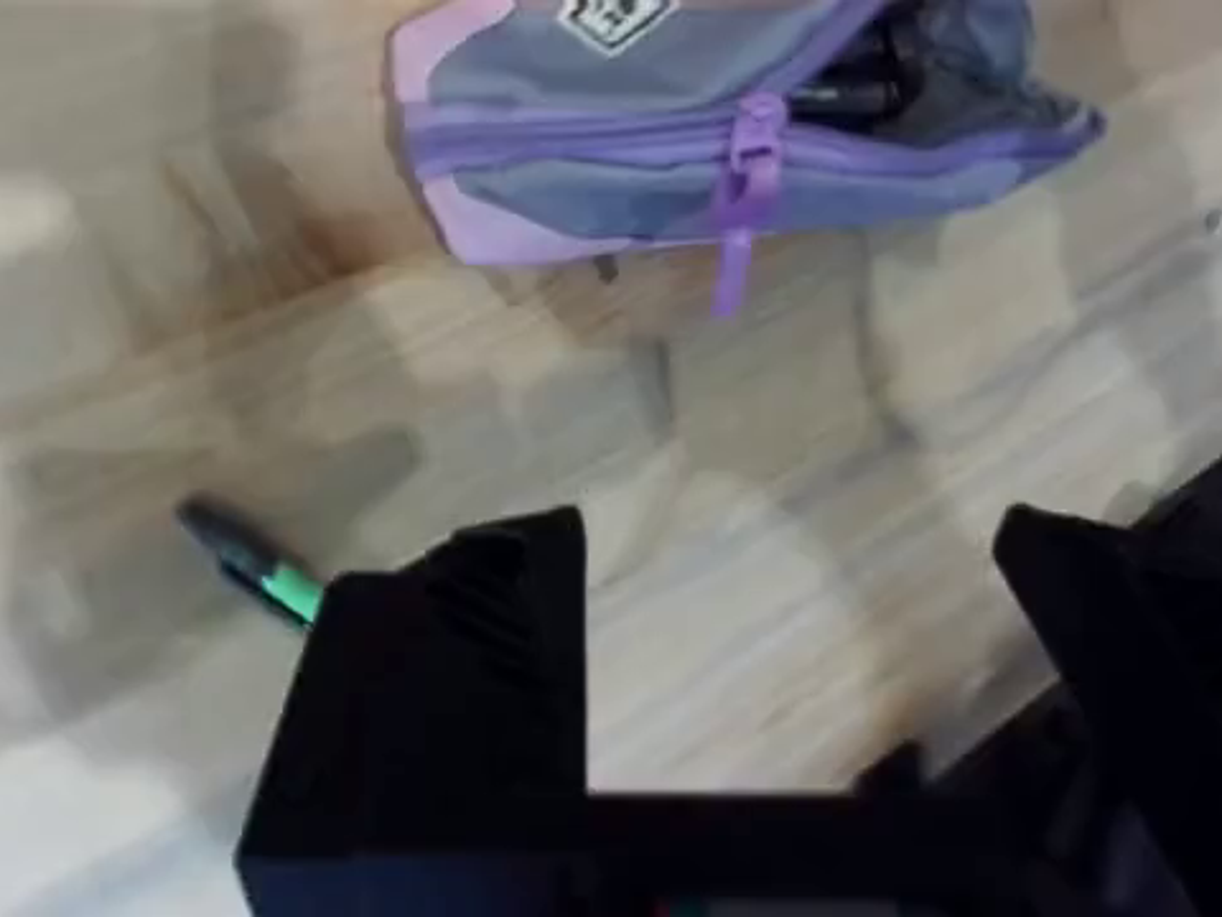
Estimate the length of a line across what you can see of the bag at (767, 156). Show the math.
Physical size ≈ 20.2 cm
Edge pixels: (408, 156), (1073, 156)
Size in the image = 1073 − 408 = 665 px
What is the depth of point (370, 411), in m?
0.288
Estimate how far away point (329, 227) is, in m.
0.268
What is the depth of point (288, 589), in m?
0.278
